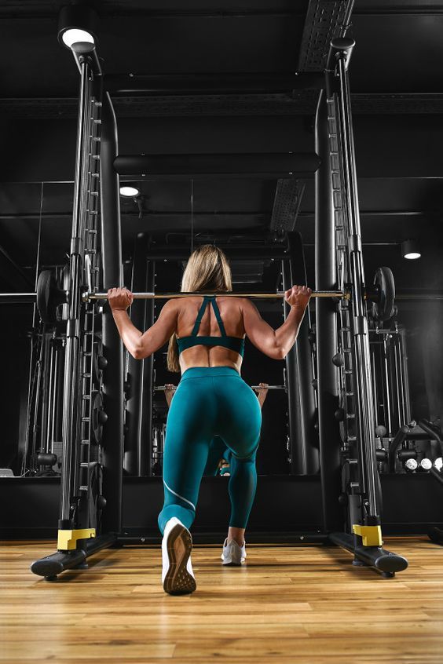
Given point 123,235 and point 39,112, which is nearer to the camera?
point 39,112

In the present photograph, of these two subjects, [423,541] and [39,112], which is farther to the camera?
[39,112]

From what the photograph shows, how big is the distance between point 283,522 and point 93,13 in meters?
3.28

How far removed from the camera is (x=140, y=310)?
4.65 m

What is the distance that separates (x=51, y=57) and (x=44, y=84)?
29 centimetres

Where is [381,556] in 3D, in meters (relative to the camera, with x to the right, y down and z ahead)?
(0.61, 0.86, 2.18)

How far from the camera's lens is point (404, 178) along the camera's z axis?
4516mm

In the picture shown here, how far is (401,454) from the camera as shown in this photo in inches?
178

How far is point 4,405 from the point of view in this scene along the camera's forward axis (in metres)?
5.30

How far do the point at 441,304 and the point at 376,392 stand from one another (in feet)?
3.58

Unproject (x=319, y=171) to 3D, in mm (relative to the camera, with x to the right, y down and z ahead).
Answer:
(614, -1009, 3600)

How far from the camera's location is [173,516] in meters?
1.98

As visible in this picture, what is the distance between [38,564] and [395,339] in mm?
4732

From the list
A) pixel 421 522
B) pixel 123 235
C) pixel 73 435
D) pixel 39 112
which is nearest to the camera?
pixel 73 435

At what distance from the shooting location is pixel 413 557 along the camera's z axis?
2.72 meters

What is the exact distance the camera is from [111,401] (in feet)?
10.9

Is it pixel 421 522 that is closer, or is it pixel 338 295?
pixel 338 295

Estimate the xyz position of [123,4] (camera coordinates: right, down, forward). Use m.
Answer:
(-0.59, -1.98, 3.46)

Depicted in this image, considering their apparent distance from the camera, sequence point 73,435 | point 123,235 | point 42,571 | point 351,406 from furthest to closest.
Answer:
point 123,235 > point 351,406 > point 73,435 > point 42,571

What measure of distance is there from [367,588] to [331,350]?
1620 millimetres

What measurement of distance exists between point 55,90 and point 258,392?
9.82 ft

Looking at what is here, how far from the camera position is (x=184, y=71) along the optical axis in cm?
402

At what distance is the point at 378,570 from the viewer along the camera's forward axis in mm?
2256
